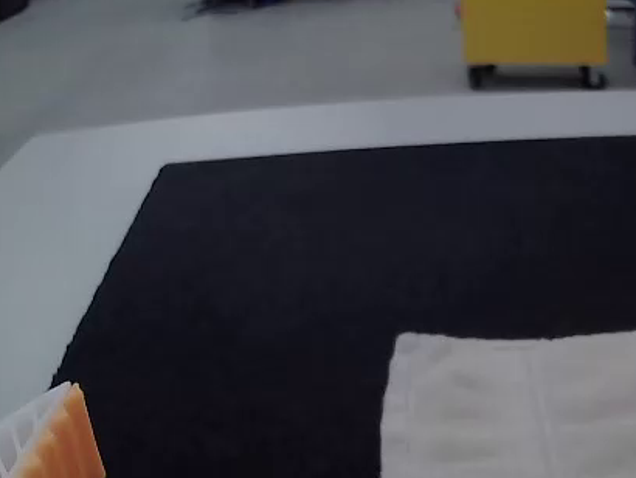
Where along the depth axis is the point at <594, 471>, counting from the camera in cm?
40.0 cm.
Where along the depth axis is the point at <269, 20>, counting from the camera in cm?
617.8 cm.
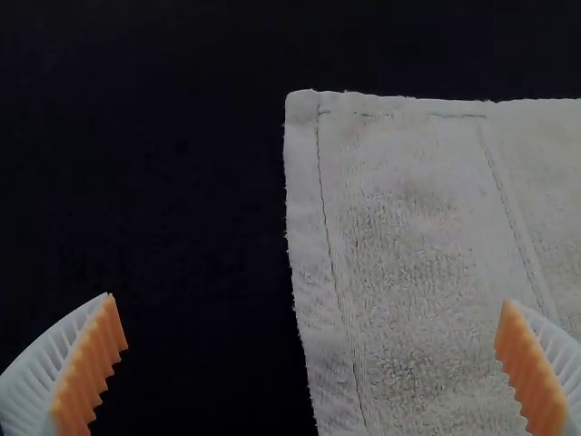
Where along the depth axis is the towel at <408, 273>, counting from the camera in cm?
16.7 cm.
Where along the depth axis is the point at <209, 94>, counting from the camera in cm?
20.8 cm.
